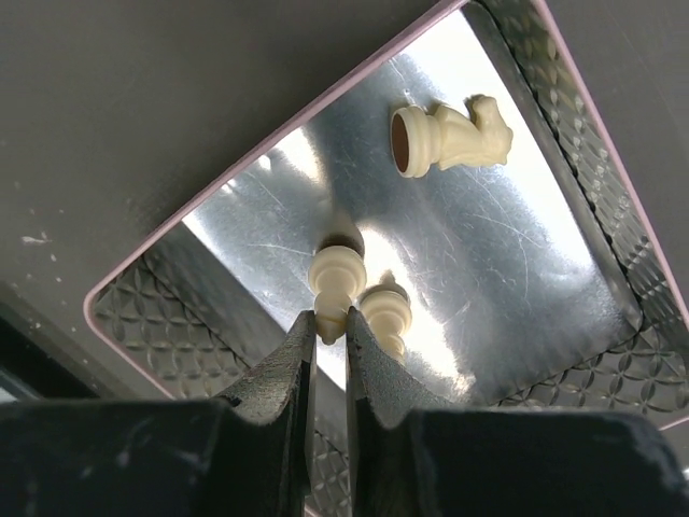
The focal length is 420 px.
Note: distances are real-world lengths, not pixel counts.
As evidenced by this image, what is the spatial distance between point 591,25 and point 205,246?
0.552ft

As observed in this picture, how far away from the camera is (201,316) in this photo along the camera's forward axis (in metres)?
0.199

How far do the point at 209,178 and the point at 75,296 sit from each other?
0.094 metres

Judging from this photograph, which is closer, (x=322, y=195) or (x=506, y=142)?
(x=506, y=142)

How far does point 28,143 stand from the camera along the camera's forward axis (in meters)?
0.169

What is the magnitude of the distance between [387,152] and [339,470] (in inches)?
6.71

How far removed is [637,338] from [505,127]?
0.405 ft

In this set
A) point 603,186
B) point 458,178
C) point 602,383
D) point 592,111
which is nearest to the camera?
point 592,111

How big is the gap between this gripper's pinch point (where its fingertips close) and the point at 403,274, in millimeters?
49

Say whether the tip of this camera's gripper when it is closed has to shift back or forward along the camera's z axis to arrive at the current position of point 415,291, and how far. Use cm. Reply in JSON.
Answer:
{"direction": "forward", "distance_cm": 4.0}

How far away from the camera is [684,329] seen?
152mm

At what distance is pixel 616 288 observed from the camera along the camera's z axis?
0.184m

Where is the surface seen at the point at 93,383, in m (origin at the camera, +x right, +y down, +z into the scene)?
(-0.136, 0.066, 0.226)

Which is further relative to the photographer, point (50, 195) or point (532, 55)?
point (50, 195)

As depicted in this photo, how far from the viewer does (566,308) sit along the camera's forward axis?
190mm

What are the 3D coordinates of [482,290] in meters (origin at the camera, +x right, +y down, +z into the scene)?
(0.062, 0.013, 0.187)

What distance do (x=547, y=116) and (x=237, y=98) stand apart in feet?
0.375

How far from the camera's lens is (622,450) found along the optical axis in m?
0.032

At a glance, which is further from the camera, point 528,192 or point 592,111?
point 528,192

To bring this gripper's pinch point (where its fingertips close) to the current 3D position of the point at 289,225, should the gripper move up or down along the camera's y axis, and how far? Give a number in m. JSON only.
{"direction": "up", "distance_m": 0.035}

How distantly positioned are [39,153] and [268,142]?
0.117 meters

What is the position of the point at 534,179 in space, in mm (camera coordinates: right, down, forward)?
(75, -32, 164)

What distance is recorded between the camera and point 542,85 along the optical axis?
0.450 feet

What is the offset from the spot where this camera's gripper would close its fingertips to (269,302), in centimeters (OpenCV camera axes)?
(-3.1, -0.2, 4.6)

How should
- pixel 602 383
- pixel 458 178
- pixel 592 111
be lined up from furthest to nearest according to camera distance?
1. pixel 602 383
2. pixel 458 178
3. pixel 592 111

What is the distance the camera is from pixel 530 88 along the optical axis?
5.89 inches

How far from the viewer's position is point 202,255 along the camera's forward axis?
18.5 centimetres
